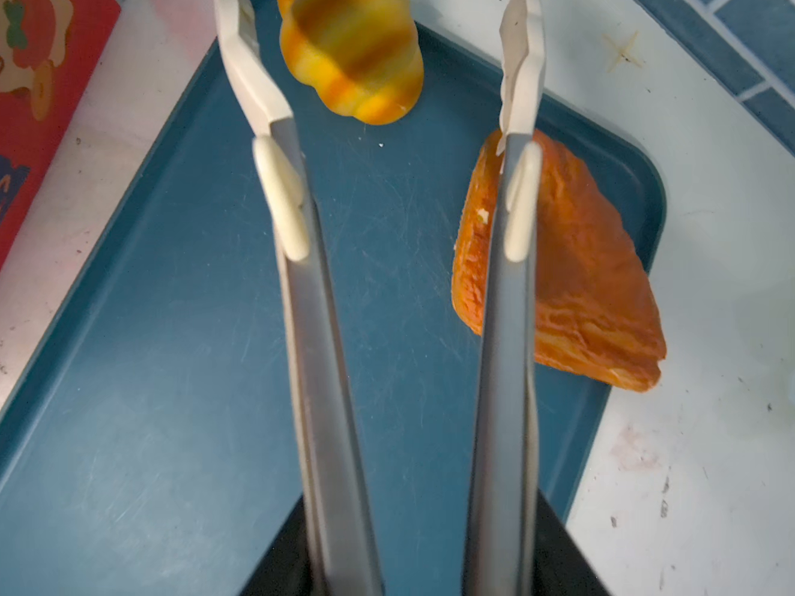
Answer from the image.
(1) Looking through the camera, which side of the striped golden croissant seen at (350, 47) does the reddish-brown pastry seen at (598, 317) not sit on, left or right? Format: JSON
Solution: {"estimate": "left"}
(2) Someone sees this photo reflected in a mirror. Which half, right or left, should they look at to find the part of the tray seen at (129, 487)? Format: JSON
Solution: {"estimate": "right"}
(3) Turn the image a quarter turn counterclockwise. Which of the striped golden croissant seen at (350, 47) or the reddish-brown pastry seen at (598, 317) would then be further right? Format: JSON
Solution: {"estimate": "the reddish-brown pastry"}
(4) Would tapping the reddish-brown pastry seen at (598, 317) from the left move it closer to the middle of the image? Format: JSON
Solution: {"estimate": "no"}
